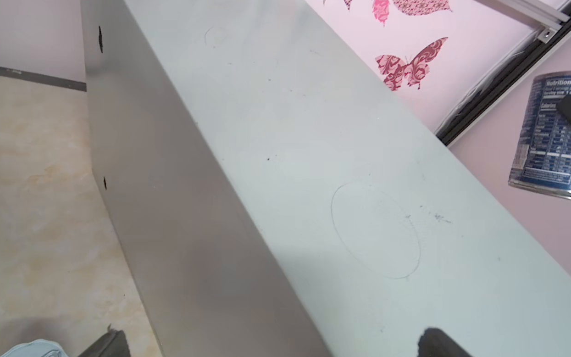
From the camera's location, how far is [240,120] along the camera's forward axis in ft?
0.627

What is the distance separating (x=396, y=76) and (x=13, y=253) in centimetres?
85.0

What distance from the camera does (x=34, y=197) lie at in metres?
0.441

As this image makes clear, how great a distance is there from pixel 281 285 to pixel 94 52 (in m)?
0.304

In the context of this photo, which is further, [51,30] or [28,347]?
[51,30]

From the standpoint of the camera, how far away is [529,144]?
336 millimetres

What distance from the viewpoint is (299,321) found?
14.2cm

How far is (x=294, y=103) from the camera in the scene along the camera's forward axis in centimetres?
22.6

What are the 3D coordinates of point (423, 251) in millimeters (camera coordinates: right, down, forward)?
(82, 41, 190)

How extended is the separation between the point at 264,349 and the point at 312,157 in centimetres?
11.0

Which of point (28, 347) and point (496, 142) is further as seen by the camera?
point (496, 142)

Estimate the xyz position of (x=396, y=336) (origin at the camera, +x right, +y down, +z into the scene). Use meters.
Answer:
(0.051, 0.069, 0.148)

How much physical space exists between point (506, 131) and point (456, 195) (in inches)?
30.83

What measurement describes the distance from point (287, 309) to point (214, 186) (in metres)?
0.073

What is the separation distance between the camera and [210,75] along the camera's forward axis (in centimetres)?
20.6

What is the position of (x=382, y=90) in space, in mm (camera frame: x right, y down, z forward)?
(92, -79, 298)

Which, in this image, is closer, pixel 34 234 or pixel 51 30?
pixel 34 234

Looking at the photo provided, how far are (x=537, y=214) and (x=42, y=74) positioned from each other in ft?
3.762

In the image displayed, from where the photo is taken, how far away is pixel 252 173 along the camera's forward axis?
6.71 inches

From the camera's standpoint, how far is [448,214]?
22.2cm

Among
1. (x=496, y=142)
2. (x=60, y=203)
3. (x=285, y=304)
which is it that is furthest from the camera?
(x=496, y=142)

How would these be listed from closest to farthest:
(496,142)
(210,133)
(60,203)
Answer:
(210,133), (60,203), (496,142)

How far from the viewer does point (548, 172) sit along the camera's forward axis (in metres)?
0.321
